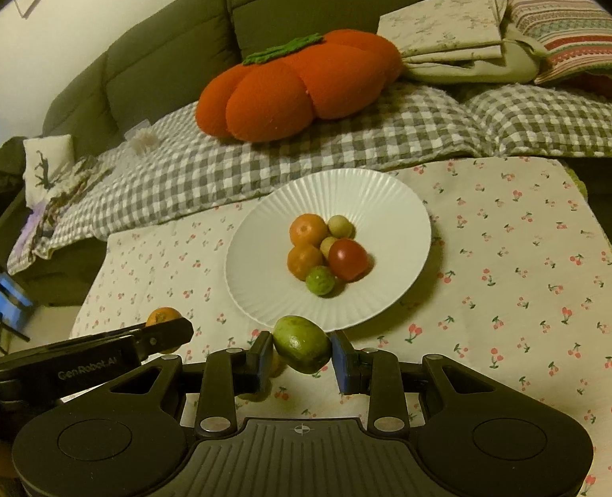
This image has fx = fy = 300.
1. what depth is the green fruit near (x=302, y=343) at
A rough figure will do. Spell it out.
five inches
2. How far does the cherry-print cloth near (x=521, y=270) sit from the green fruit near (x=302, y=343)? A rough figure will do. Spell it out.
nine inches
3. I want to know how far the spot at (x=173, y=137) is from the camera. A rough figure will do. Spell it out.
twenty-four inches
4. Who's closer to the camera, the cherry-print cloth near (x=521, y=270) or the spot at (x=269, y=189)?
the cherry-print cloth near (x=521, y=270)
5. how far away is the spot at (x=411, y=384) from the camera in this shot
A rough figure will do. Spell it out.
three inches
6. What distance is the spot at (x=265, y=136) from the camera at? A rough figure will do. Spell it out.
sixteen inches
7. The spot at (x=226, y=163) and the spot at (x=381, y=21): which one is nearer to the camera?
the spot at (x=226, y=163)
